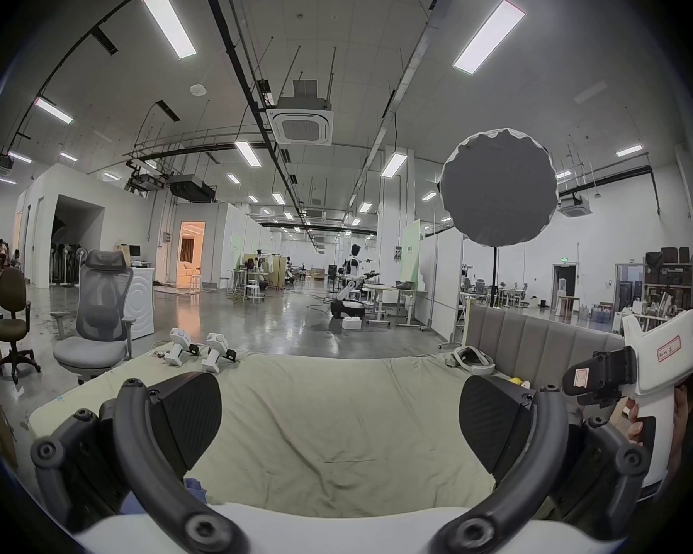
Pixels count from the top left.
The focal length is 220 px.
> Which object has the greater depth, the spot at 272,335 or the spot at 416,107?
the spot at 416,107
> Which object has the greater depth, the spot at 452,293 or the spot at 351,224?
the spot at 351,224
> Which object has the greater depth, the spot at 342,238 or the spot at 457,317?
the spot at 342,238
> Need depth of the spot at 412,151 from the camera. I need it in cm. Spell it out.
six hundred twenty-one centimetres
